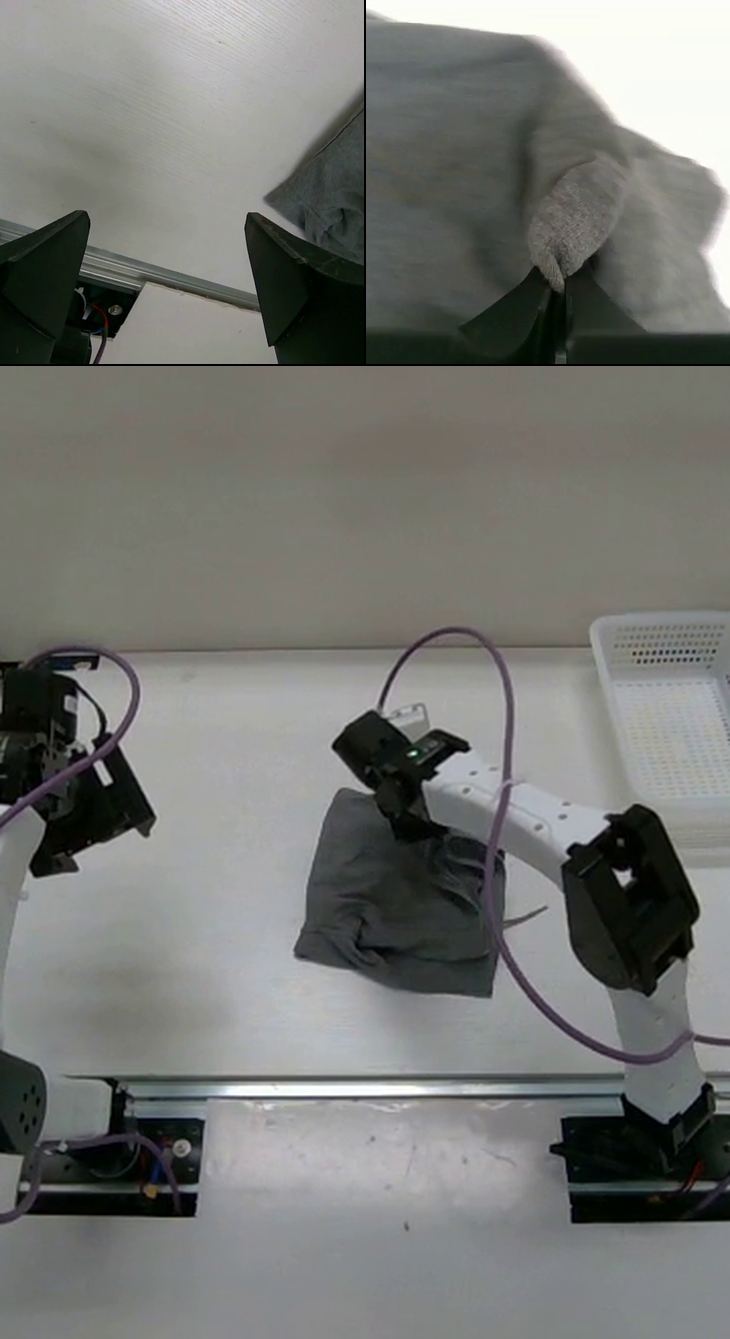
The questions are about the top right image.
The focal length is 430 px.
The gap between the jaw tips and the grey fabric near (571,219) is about 2.4 cm.
